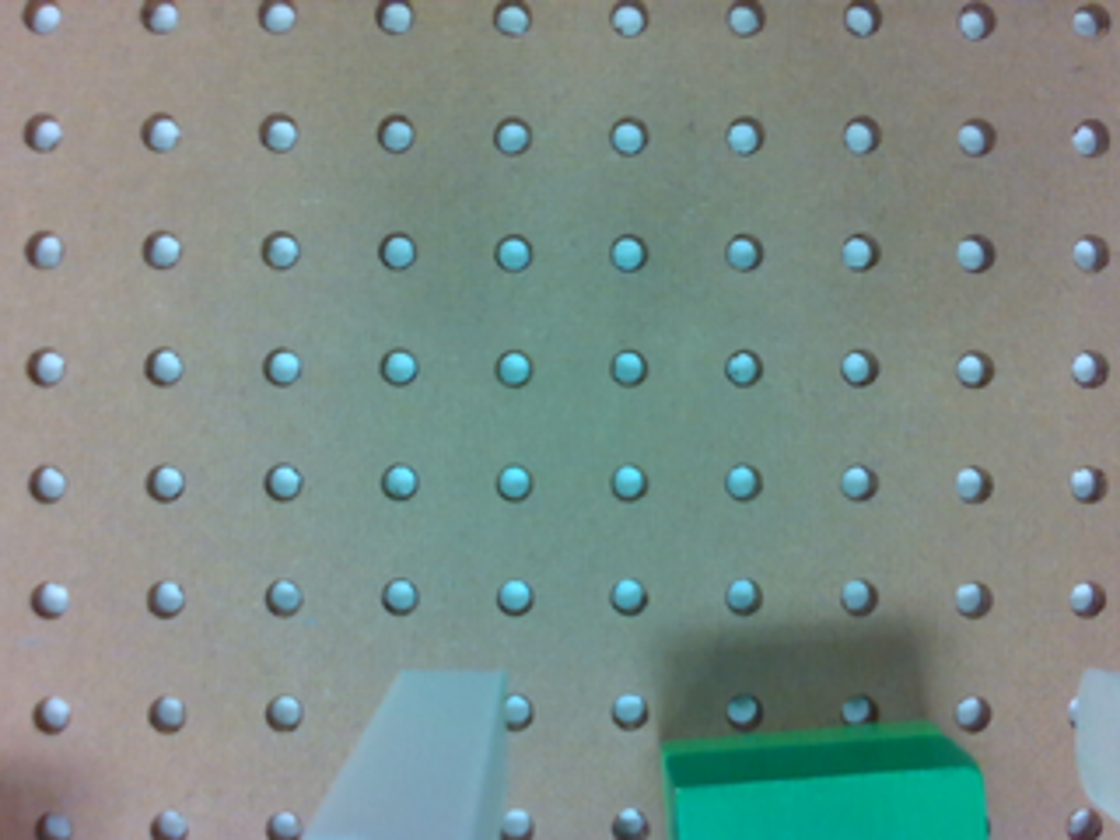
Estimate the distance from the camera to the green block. 20.2 centimetres
